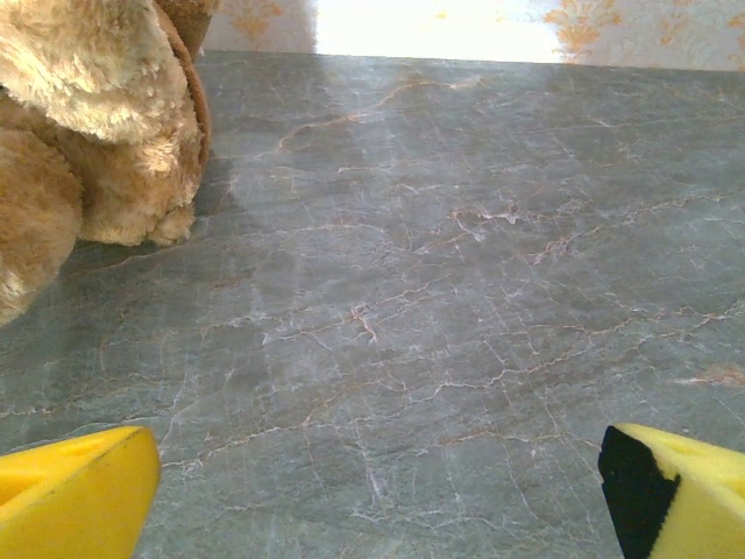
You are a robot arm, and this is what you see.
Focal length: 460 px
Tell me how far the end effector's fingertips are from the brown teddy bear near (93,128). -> 0.155 m
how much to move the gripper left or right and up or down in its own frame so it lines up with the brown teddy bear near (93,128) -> left by 0.103 m, up by 0.050 m
